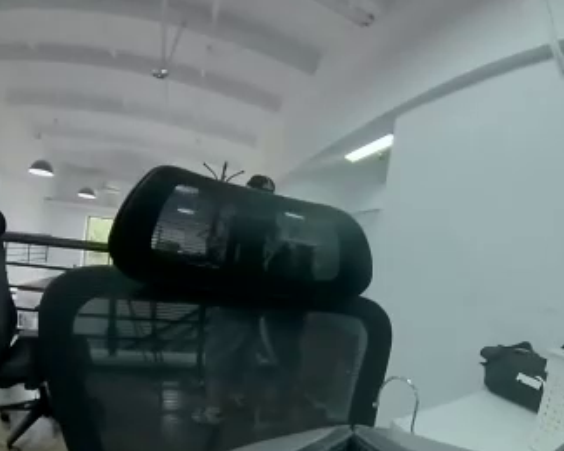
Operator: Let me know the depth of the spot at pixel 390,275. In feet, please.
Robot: 4.4 feet
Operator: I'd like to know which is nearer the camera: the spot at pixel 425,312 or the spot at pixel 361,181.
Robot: the spot at pixel 425,312
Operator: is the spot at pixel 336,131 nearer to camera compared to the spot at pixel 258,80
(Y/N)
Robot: Y
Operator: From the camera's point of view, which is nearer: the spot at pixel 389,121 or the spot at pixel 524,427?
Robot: the spot at pixel 524,427
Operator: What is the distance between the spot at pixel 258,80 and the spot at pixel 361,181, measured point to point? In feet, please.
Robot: 7.3 feet
